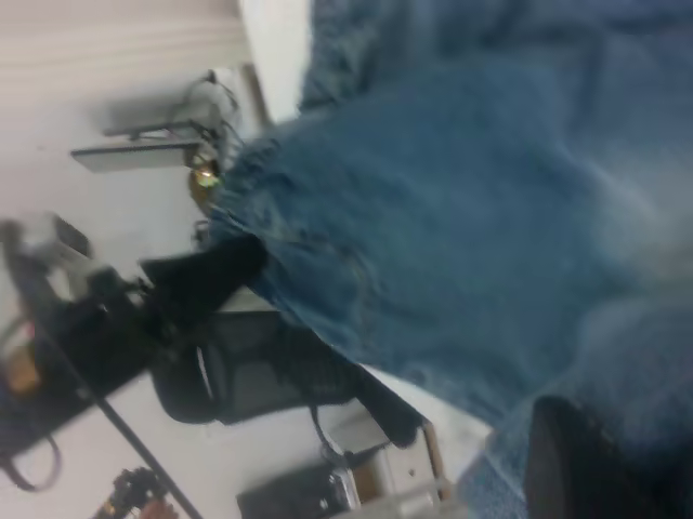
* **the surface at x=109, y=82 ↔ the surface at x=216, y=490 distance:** 2.0 m
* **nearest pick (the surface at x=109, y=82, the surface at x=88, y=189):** the surface at x=109, y=82
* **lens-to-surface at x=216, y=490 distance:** 2.6 m
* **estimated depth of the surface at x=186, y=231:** 2.9 m
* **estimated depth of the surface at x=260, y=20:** 0.8 m
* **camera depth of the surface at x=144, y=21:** 0.9 m
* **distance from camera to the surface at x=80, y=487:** 2.2 m
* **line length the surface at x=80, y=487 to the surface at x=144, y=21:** 1.8 m
